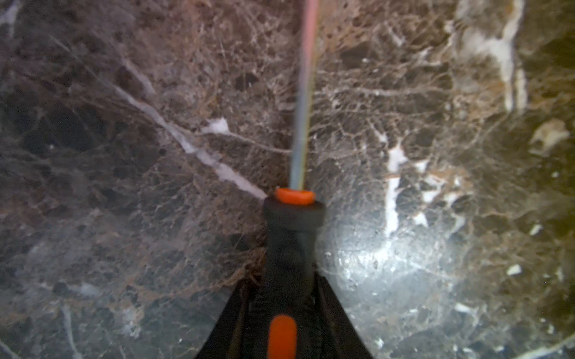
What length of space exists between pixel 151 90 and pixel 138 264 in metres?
0.075

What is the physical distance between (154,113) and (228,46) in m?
0.041

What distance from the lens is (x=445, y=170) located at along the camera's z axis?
0.090 meters

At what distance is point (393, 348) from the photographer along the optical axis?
10.1 centimetres

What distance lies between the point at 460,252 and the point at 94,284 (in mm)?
175

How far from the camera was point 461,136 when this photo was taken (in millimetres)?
88

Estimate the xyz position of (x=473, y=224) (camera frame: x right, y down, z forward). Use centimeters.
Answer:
(8.8, 2.1, 9.3)

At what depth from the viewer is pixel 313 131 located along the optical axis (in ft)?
0.287

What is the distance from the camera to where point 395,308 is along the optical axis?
9.8 cm

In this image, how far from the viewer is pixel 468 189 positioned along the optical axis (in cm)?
9.1

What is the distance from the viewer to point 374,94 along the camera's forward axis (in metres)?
0.085

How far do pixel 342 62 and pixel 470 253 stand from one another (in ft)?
0.334

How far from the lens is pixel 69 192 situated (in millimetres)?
90

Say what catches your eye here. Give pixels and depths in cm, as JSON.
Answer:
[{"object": "screwdriver", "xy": [290, 236], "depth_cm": 7.8}]

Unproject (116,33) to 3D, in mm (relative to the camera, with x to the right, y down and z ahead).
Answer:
(-68, -54, 82)
